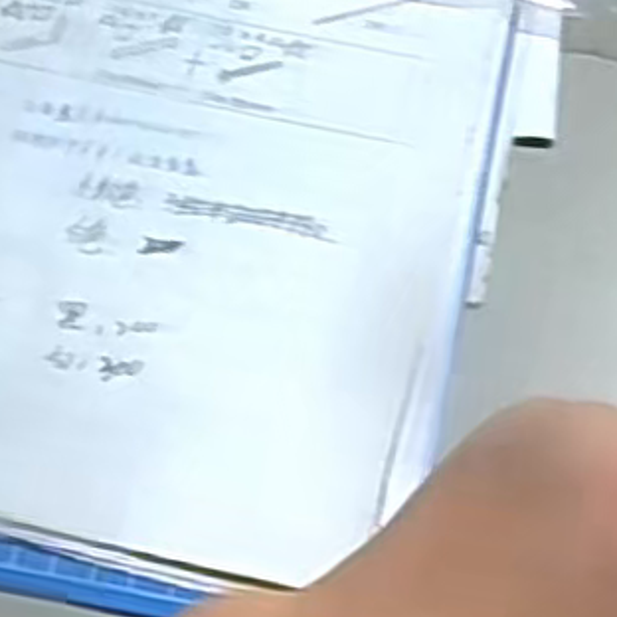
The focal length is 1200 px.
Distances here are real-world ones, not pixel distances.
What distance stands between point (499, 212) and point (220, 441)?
0.106 m

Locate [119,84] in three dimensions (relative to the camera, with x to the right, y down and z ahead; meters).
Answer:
(-0.057, -0.068, 0.367)

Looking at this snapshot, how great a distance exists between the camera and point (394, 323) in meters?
0.327

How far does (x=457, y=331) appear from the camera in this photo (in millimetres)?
333

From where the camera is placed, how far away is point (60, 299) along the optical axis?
338 mm

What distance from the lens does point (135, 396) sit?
32.3cm

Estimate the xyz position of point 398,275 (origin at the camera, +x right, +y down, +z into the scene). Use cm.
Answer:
(2.5, -0.9, 33.3)

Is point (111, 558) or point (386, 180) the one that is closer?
point (111, 558)

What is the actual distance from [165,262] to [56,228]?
0.033 metres

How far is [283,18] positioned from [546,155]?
0.307 ft

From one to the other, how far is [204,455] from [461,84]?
13.6cm

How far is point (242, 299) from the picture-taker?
1.093 feet

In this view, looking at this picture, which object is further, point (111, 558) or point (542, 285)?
point (542, 285)

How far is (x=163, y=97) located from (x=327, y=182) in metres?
0.058

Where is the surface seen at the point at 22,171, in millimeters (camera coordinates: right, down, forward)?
(-82, -40, 355)

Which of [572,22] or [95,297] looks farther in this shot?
[572,22]

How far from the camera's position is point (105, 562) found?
30.8 cm

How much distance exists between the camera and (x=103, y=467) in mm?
314

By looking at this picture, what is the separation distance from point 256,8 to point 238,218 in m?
0.077

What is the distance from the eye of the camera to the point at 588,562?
216 millimetres

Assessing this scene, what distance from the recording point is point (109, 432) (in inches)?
12.52
